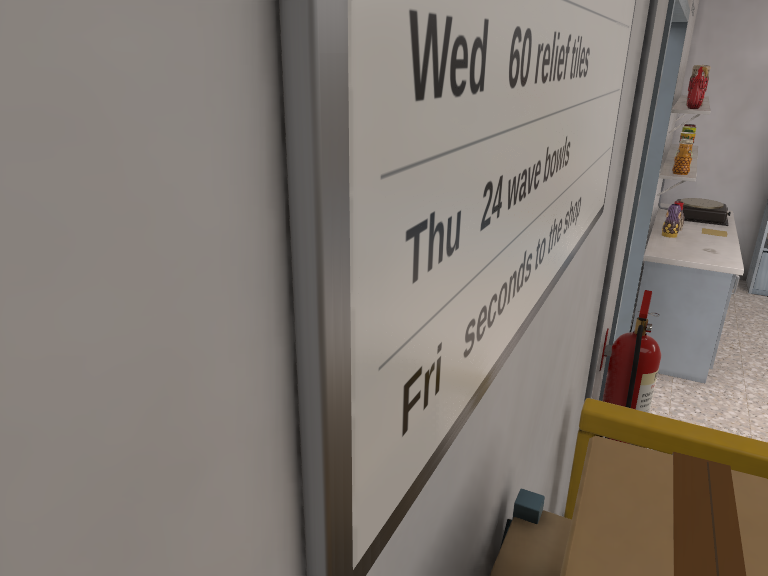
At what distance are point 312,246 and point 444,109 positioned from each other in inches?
4.67

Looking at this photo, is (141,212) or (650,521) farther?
(650,521)

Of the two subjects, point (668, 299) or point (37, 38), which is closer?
point (37, 38)

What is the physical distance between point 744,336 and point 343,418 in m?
5.02

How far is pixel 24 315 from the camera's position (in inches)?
5.00

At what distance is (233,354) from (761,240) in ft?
19.56

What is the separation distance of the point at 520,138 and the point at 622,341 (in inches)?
62.02

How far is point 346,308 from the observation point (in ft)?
0.76

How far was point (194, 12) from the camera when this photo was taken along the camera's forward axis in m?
0.15

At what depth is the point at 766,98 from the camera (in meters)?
5.01

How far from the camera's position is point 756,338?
4.40m

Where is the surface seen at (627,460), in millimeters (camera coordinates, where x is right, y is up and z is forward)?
(217, -154, 520)

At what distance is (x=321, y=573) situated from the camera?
264 millimetres

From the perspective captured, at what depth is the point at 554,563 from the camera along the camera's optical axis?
637 millimetres

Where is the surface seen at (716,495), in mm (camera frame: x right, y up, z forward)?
(273, -171, 480)

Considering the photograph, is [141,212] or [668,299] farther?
[668,299]

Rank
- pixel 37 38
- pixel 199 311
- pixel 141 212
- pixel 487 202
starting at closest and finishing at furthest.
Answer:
pixel 37 38
pixel 141 212
pixel 199 311
pixel 487 202

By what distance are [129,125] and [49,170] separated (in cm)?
2.4

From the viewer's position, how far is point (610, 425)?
1.15 meters

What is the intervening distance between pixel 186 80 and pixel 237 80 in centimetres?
2.0

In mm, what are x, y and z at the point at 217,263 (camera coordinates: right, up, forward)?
(-51, 8, 179)

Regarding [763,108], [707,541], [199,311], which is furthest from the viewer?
[763,108]

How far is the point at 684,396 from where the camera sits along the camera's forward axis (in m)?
3.63
